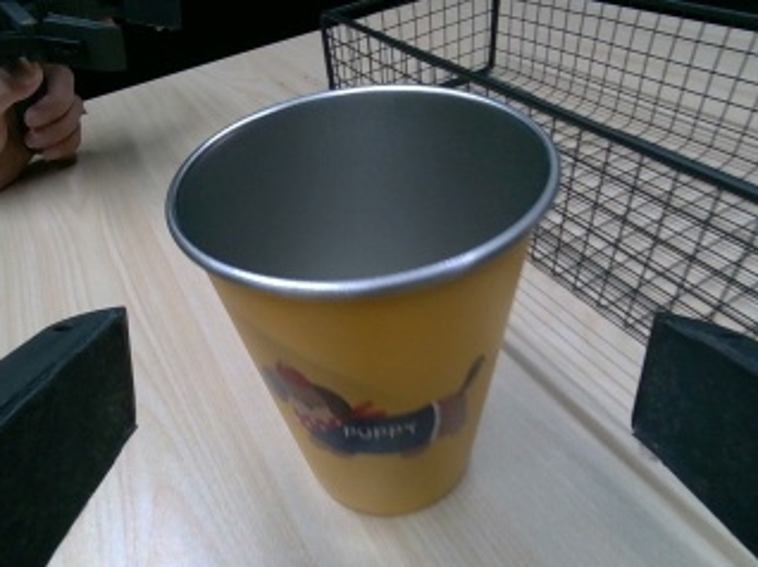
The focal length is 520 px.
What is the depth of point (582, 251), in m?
0.231
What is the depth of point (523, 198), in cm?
12.5
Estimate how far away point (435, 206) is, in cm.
15.7
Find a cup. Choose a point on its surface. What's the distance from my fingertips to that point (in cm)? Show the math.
Where the fingertips would meet: at (371, 315), depth ≈ 11.2 cm
Cup: at (375, 296), depth ≈ 8.6 cm
Ahead = object depth - fingertip depth = 8.6 - 11.2 = -2.6 cm
Right of the fingertips ≈ -0.1 cm
Down from the fingertips ≈ -0.5 cm
Total distance = √(ahead² + right² + down²) = √((-2.6)² + (-0.1)² + (-0.5)²) = 2.6 cm
